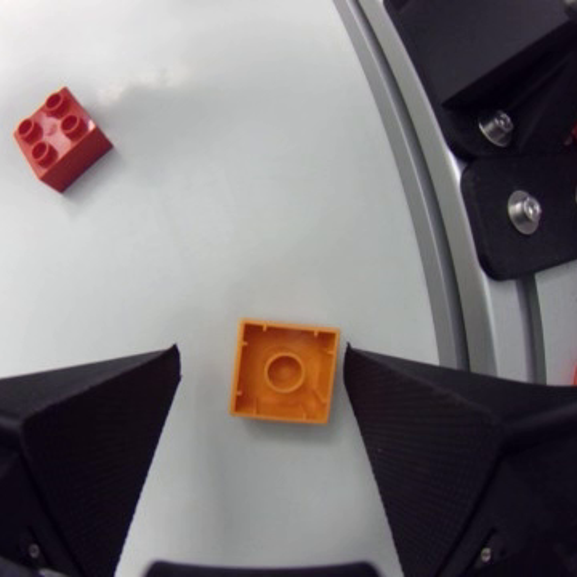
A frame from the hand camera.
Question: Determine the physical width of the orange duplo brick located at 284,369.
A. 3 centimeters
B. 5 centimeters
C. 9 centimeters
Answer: A

